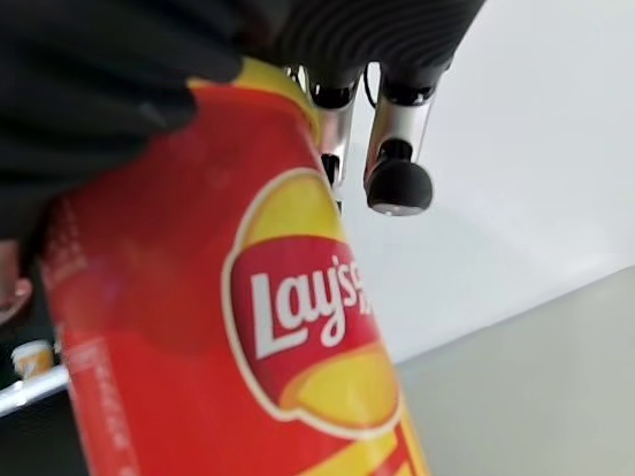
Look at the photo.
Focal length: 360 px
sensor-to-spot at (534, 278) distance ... 62.8 cm
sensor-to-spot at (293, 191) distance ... 7.7 cm
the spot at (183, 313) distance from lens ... 6.6 cm
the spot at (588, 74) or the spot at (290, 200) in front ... The spot at (290, 200)
